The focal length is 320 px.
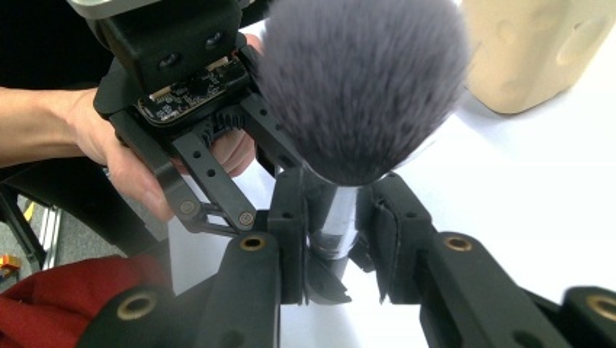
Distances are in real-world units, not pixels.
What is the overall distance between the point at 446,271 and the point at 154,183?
11.4cm

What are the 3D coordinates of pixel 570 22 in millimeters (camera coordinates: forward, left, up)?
(193, -162, 93)

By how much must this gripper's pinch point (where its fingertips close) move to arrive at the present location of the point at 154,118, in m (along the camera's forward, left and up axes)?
(0.014, 0.070, 0.029)

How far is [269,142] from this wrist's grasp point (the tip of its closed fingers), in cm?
4.9

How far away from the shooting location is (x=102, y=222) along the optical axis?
0.457 metres

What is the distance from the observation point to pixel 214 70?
0.464 feet

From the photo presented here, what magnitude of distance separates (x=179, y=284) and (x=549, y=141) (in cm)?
31.3

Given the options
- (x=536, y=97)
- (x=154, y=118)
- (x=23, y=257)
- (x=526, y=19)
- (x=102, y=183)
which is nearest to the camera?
(x=154, y=118)

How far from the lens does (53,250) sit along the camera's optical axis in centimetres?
115.3

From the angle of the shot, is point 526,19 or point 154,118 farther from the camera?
point 526,19

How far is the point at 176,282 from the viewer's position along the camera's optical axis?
25.4cm

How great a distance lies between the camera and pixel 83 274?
33.5 centimetres

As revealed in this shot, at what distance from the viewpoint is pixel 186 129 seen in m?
0.136

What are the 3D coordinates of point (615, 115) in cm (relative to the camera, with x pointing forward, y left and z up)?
(24.3, -23.8, 4.5)

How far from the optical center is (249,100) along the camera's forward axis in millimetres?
146

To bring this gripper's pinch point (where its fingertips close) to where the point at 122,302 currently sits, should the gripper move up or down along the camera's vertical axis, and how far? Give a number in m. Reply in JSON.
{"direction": "down", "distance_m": 0.017}

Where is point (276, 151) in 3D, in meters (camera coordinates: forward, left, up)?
(0.148, 0.014, 0.010)

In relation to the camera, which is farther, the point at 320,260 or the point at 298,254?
the point at 320,260

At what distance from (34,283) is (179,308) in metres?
0.384

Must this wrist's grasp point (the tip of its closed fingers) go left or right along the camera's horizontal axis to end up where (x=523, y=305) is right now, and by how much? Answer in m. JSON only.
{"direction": "right", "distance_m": 0.027}

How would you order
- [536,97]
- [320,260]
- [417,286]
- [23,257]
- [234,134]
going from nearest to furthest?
[417,286]
[320,260]
[234,134]
[536,97]
[23,257]

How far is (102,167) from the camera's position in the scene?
0.419 meters

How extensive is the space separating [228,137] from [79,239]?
1.333m

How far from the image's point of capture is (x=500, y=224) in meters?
0.219

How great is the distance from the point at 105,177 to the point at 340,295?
44.1 centimetres

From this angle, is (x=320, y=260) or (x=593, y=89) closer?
(x=320, y=260)

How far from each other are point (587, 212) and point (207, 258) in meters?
0.278
